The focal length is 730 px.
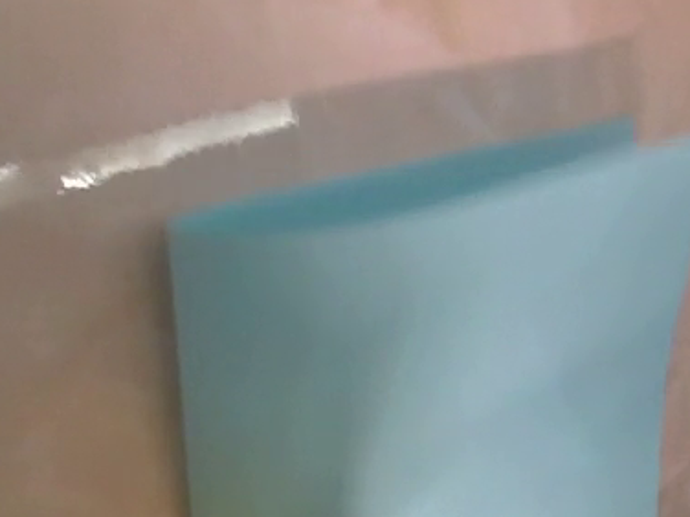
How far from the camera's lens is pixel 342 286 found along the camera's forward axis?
3.61 inches

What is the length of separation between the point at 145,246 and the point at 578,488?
9.7 cm

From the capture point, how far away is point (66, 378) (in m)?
0.072

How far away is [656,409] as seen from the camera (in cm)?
14.9

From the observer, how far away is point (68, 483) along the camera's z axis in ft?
0.241

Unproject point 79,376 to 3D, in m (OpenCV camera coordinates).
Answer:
(-0.027, 0.012, 0.073)

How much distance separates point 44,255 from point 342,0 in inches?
1.83

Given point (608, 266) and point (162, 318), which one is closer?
point (162, 318)

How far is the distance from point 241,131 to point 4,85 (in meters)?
0.025

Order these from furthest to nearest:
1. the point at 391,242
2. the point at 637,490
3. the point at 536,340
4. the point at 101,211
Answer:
the point at 637,490 → the point at 536,340 → the point at 391,242 → the point at 101,211

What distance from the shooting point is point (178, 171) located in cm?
7.8

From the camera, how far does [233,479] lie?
8.6 centimetres

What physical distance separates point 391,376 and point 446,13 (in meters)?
0.050

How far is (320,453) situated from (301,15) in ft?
0.177

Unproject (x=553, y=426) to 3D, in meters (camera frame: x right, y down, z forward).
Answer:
(0.037, 0.030, 0.125)

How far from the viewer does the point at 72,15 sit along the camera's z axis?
0.070 metres

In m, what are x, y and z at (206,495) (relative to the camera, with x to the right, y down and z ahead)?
(-0.017, 0.028, 0.084)

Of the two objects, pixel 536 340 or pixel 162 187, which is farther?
pixel 536 340

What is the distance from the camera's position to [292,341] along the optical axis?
0.088 meters

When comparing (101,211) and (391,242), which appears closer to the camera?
(101,211)

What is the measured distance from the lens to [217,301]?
0.267ft

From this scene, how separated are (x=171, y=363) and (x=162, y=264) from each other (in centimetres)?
1.1

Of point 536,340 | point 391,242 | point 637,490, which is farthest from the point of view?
point 637,490
